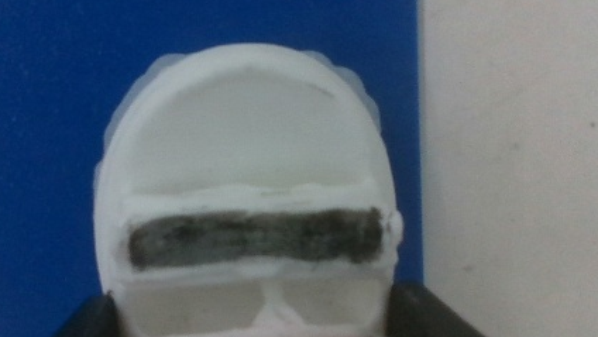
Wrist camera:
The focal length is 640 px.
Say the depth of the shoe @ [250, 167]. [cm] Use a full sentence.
Relative to the camera, the shoe @ [250, 167] sits at a depth of 10.1 centimetres.

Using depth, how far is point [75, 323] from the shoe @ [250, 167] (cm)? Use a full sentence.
From point [75, 323] to the shoe @ [250, 167] it is 3.7 centimetres.

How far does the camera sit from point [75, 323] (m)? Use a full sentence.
Point [75, 323] is at a depth of 0.097 metres.

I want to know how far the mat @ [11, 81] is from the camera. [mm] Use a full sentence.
From the lens, the mat @ [11, 81] is about 133 millimetres away.

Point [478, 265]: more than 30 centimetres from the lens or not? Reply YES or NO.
NO

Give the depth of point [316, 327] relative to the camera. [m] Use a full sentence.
In this image, the depth of point [316, 327] is roughly 0.097 metres.

